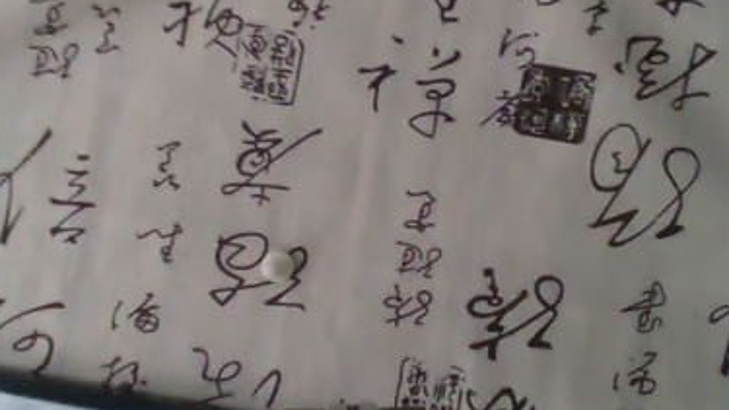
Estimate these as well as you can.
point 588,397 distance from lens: 371 mm.
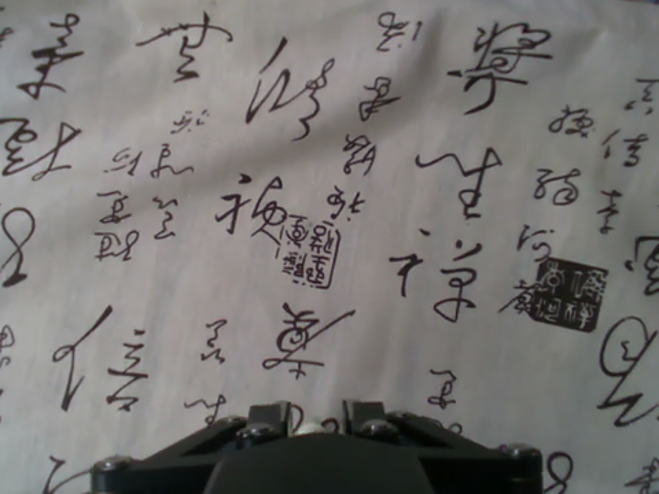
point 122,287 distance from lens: 289 mm.
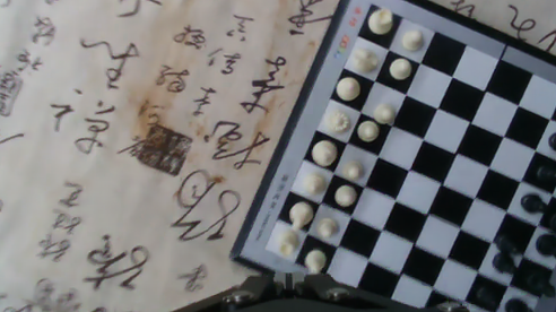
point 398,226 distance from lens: 338 mm.
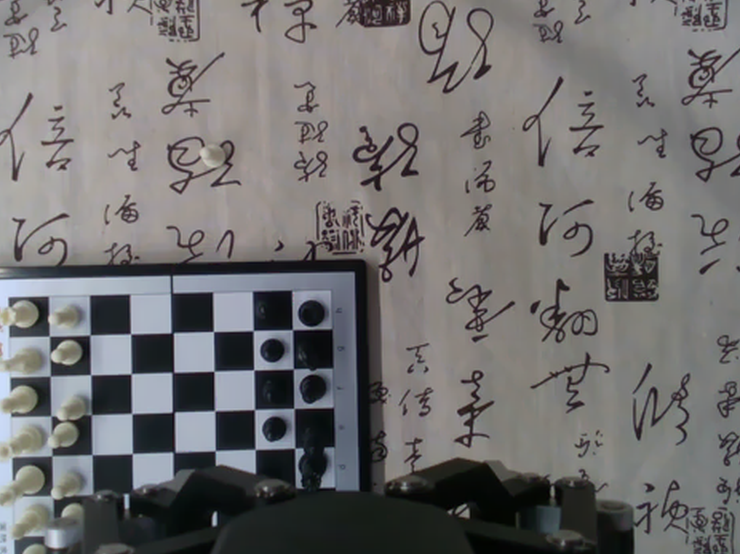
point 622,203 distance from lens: 428 mm.
